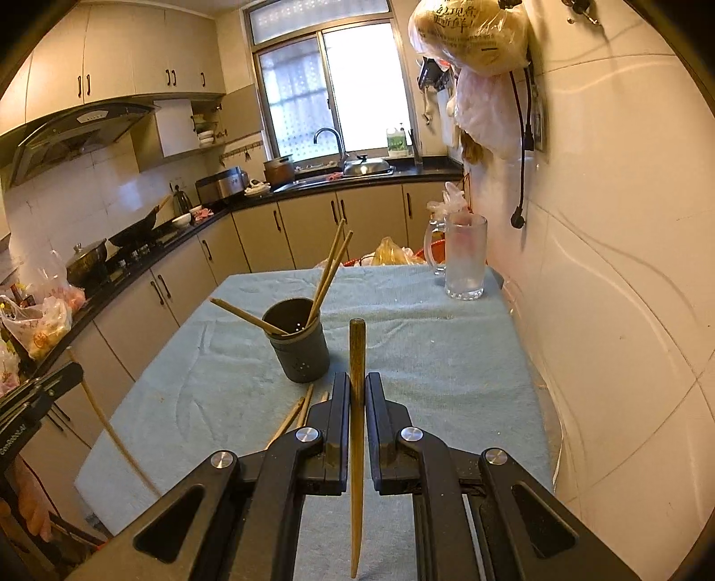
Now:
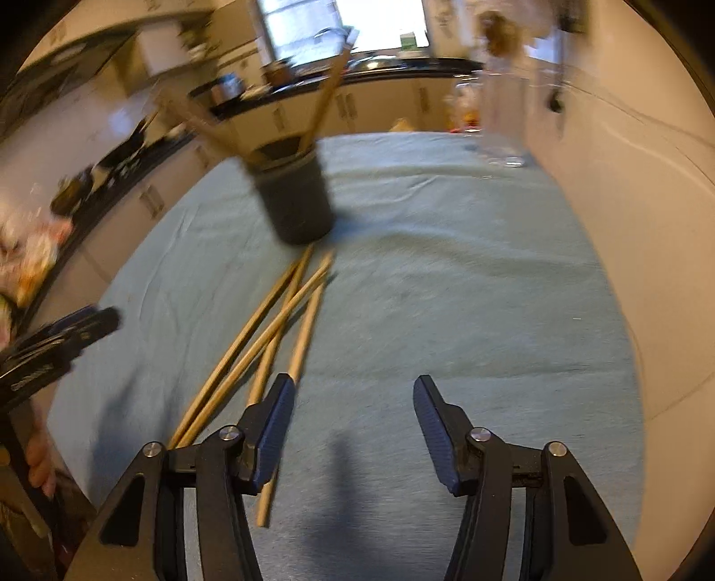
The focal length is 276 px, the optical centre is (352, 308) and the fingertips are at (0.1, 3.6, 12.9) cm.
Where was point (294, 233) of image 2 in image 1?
[300, 375]
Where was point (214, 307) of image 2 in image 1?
[243, 424]
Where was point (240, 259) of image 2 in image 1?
[258, 389]
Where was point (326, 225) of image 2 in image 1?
[324, 368]
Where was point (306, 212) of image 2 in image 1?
[308, 363]
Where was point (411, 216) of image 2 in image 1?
[386, 360]
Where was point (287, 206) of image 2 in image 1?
[295, 360]
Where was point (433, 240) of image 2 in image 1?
[400, 383]
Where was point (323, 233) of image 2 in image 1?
[321, 375]
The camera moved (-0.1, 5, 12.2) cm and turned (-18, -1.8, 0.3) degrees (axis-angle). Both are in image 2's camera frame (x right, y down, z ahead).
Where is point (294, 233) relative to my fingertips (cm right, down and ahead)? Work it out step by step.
Match in image 1: (300, 375)
Lens distortion: too large to triangulate
Depth by eye ≈ 26.9 cm
Right of the camera ≈ -5.8 cm
Down from the camera ≈ -7.6 cm
Offset = (right, down, depth) − fingertips = (-5.8, -7.6, 26.9) − (0.1, 3.6, 12.9) = (-5.9, -11.2, 14.0) cm
Is that point where the fingertips would close? no
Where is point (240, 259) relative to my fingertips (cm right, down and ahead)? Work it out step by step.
Match in image 1: (258, 389)
Lens distortion: too large to triangulate
Depth by eye ≈ 28.7 cm
Right of the camera ≈ -12.5 cm
Down from the camera ≈ -5.4 cm
Offset = (right, down, depth) − fingertips = (-12.5, -5.4, 28.7) − (0.1, 3.6, 12.9) = (-12.6, -9.0, 15.8) cm
Is that point where the fingertips would close? no
